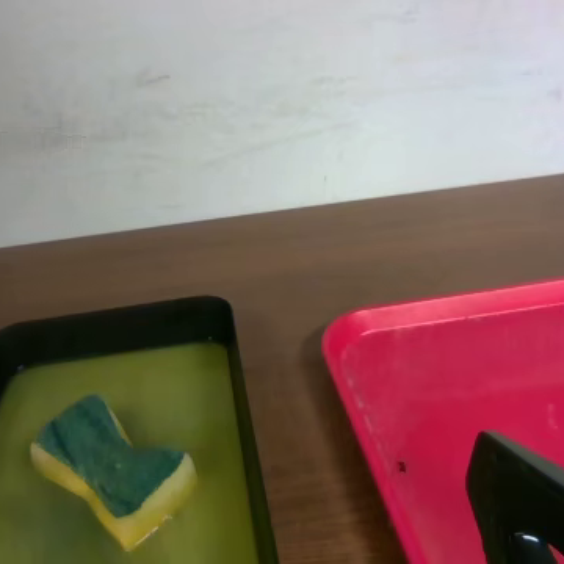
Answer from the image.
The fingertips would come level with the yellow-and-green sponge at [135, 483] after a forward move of 12 centimeters.
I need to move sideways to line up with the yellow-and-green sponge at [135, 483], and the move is 4 centimeters to the left.
